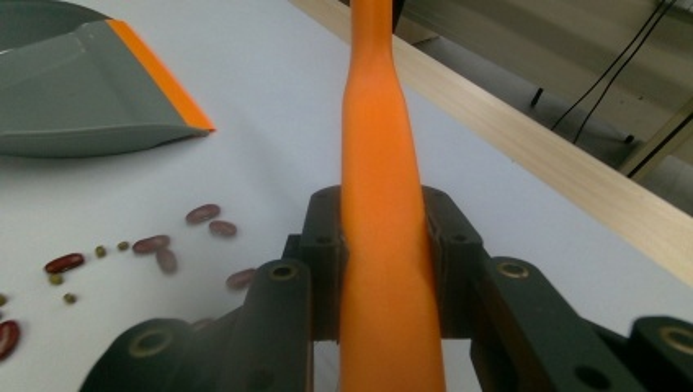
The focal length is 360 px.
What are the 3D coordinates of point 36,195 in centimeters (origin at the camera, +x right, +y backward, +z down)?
(-15.9, -18.1, -0.1)

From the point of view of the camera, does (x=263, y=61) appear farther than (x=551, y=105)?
No

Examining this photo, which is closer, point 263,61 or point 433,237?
point 433,237

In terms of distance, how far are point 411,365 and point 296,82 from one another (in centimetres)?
25.4

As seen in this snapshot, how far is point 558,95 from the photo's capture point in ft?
3.971

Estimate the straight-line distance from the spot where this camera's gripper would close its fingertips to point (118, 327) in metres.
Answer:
0.115

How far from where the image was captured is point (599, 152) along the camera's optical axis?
4.644ft

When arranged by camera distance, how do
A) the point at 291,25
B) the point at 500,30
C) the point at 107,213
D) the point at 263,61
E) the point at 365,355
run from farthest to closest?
the point at 500,30
the point at 291,25
the point at 263,61
the point at 107,213
the point at 365,355

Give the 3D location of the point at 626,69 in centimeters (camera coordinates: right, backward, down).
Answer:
(83.1, -103.7, -37.5)

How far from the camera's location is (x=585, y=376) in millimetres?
47

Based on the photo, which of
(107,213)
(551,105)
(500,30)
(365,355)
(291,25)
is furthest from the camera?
(551,105)

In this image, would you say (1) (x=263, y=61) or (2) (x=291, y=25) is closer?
(1) (x=263, y=61)

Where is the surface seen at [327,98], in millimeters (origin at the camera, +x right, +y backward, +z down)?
(-13, -274, -75)

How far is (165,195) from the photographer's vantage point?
7.54 inches

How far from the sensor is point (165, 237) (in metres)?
0.171

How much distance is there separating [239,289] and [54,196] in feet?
0.371

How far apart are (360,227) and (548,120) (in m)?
1.743

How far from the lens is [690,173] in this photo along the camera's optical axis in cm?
142.0

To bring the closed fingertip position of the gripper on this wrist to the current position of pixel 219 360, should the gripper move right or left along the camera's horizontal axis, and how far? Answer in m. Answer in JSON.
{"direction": "left", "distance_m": 0.030}

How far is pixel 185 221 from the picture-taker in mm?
181

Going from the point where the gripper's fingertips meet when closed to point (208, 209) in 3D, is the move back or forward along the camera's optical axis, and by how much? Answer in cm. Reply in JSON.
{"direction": "forward", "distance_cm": 7.4}

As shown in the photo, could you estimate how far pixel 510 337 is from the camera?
5.7 cm

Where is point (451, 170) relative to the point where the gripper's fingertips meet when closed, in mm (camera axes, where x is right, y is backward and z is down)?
(62, -122, -25)

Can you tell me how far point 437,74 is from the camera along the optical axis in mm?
366

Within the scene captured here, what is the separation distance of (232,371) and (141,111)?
0.754 feet

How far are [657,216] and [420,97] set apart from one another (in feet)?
0.646

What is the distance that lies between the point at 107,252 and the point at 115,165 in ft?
0.199
